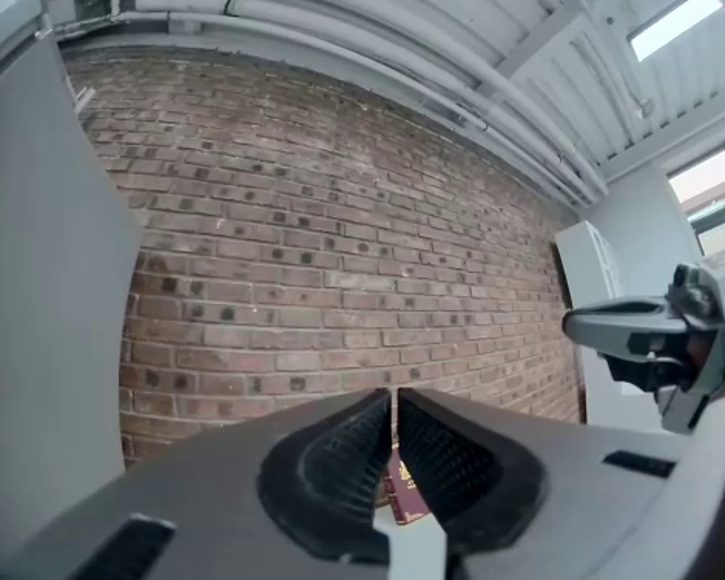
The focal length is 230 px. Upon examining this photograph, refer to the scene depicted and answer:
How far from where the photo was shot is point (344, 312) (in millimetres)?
692

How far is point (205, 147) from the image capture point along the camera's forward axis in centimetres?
63.0

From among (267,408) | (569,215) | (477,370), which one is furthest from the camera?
(569,215)

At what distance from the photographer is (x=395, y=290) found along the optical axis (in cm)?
77.7

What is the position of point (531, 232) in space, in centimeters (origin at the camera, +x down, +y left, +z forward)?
(-38.2, -114.2, 130.2)

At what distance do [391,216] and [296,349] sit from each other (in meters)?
0.57

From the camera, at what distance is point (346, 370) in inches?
25.63

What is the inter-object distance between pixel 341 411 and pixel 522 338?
120.9cm

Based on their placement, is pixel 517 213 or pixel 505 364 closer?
pixel 505 364

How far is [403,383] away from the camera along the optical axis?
27.70 inches

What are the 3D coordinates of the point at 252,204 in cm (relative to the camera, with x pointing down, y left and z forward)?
(-25.5, 34.2, 65.8)

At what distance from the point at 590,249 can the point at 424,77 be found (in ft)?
4.83

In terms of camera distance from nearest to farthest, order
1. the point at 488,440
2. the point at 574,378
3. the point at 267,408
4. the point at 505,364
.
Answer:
the point at 488,440 < the point at 267,408 < the point at 505,364 < the point at 574,378

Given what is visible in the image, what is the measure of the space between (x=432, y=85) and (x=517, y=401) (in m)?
1.69

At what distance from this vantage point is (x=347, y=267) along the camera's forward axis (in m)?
0.73

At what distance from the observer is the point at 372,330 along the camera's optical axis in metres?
0.71

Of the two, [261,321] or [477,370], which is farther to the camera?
[477,370]

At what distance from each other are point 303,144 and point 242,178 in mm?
276

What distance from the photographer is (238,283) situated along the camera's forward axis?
1.961 ft

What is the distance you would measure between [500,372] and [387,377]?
547 mm

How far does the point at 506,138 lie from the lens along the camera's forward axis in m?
1.27

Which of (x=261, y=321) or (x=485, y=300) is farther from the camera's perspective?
(x=485, y=300)

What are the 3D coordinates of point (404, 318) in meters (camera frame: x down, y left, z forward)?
(0.097, -0.140, 0.763)
